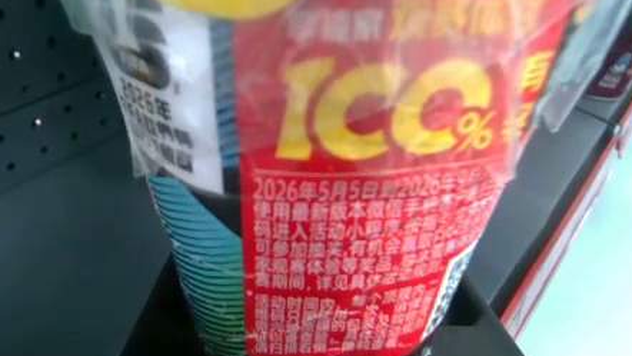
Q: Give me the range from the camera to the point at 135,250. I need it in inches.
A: 11.5 in
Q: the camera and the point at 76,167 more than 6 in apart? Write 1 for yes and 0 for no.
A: 1
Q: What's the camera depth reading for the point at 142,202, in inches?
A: 12.7 in
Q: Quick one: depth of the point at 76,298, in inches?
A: 10.3 in
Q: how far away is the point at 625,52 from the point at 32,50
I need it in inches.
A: 20.7 in
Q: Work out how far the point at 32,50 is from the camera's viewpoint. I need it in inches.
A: 10.9 in
